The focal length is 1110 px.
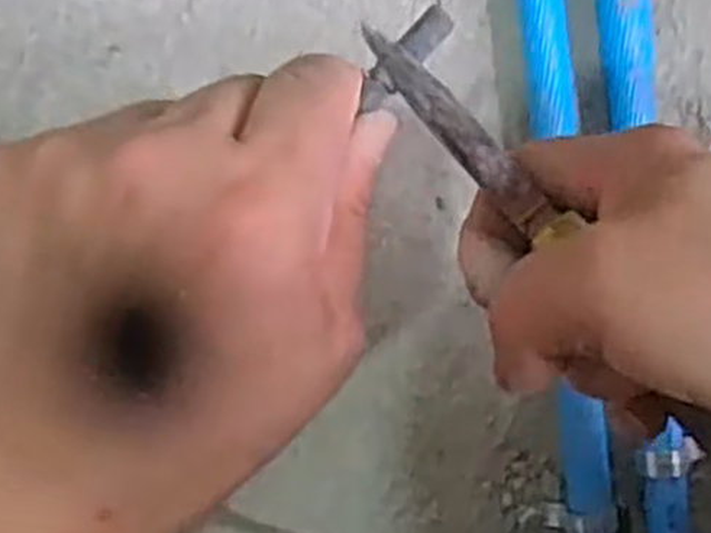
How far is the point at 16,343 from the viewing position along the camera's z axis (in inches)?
9.87

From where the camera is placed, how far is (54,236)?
0.246 meters

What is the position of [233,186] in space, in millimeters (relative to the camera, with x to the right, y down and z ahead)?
(-24, -17, 240)

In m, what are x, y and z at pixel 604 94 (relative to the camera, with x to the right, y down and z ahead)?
(0.109, -0.076, 0.483)

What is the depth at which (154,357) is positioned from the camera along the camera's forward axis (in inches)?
9.52

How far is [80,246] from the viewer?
24.4cm

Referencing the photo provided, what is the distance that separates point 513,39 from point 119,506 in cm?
30.9

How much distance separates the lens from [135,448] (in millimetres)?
246

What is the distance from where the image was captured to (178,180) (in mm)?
239

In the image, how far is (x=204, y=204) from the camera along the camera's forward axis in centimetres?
23.8

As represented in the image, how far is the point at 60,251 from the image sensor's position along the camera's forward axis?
9.68 inches

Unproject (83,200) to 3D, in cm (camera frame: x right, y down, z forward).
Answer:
(-5.3, -1.4, 24.4)

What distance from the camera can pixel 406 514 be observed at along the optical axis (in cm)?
53.8
